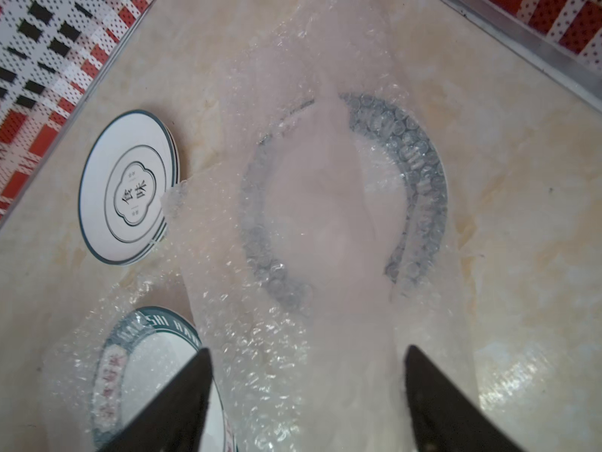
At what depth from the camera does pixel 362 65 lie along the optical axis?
22.6 cm

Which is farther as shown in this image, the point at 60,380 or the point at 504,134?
the point at 60,380

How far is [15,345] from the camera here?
40.3 centimetres

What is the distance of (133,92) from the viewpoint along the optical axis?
36.6cm

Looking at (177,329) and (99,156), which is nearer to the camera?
(177,329)

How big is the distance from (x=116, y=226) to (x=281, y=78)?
26.6 cm

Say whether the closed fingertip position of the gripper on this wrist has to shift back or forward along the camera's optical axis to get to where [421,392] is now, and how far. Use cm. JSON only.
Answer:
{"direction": "back", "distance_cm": 1.9}

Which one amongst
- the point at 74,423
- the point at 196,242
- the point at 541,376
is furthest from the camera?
the point at 74,423

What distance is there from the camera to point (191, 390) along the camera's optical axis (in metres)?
0.08

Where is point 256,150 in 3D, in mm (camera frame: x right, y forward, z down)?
(-46, 262, -73)

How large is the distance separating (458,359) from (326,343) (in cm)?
9.7

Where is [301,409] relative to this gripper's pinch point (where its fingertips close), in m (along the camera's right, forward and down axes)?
(0.000, 0.122, 0.096)

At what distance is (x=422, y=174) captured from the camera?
19.4 cm

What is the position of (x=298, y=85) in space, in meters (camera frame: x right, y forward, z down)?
(-0.003, 0.251, -0.131)

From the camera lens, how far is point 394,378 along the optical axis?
0.639ft

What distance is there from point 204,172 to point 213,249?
83 millimetres

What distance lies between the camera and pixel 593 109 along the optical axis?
0.17 m

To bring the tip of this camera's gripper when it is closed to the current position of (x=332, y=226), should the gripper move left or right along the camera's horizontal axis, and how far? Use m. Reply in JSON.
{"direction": "right", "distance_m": 0.027}

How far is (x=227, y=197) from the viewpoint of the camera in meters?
0.27

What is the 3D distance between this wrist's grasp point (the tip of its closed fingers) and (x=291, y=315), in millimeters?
137

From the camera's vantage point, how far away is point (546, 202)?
6.77 inches

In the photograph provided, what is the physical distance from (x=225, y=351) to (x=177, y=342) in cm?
6.3

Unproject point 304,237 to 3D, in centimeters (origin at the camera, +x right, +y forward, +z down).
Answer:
(0.4, 23.2, 0.9)

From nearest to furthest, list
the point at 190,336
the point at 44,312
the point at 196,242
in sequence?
the point at 190,336 < the point at 196,242 < the point at 44,312

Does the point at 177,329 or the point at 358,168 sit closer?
the point at 358,168

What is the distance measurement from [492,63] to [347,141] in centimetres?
12.1

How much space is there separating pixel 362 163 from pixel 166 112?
26.9cm
